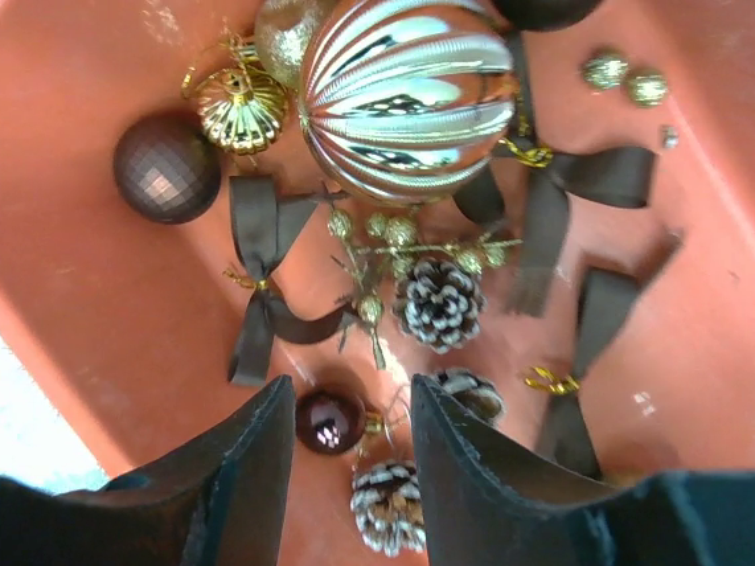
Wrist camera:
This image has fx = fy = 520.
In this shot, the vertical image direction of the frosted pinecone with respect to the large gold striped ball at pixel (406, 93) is down.
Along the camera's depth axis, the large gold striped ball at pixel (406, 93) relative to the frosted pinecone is closer.
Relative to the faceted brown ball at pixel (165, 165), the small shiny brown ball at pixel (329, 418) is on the right in the image.
